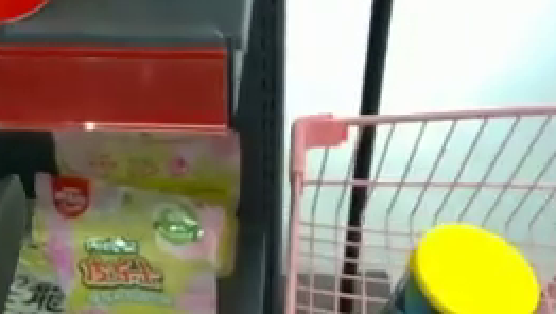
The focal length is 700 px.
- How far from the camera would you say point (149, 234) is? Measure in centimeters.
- 57.0 centimetres
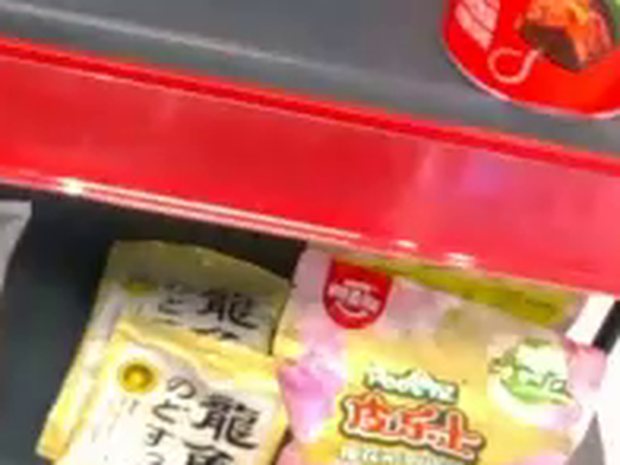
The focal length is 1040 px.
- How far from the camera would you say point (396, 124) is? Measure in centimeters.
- 28.9 centimetres
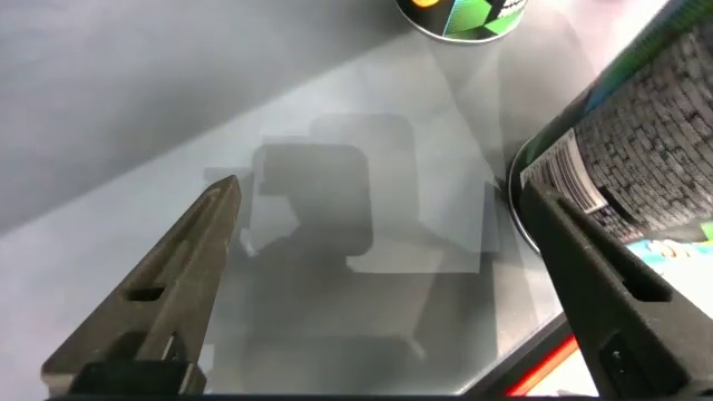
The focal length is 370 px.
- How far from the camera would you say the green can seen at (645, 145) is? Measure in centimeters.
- 9.1 centimetres
